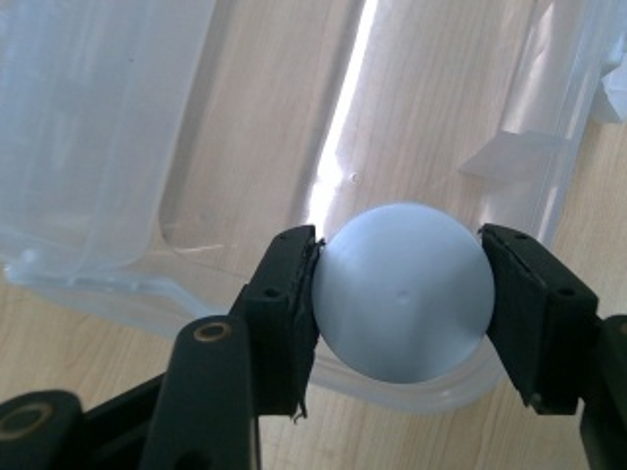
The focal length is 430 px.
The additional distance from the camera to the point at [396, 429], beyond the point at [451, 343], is 155 mm.
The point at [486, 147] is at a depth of 226 mm.
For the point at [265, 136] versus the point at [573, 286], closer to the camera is the point at [573, 286].
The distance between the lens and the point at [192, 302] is 255 mm.
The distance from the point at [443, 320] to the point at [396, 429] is 182 mm.
